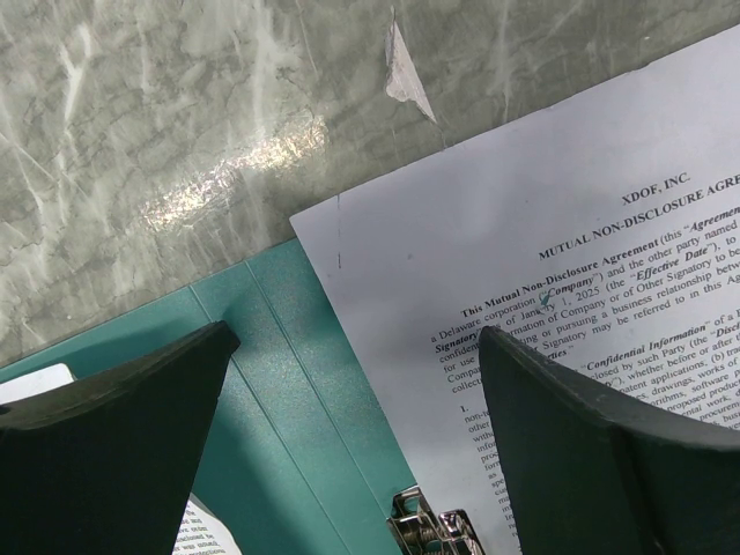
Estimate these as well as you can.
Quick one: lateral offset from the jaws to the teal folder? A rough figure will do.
left 0.02 m
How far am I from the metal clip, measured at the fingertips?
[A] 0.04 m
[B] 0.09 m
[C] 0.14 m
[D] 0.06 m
B
